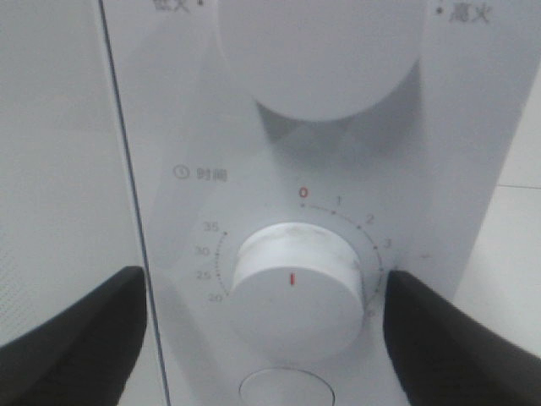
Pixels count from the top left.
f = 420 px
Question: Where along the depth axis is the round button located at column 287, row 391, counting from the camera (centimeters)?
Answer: Around 15.3 centimeters.

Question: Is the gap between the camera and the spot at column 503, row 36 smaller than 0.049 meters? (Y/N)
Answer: N

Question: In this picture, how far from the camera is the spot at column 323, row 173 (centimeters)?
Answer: Roughly 10.2 centimeters.

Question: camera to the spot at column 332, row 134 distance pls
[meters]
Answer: The depth is 0.096 meters.

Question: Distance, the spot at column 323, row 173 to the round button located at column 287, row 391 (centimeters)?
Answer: ~9.2 centimeters

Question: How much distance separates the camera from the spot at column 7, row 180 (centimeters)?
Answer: Maybe 11.1 centimeters.

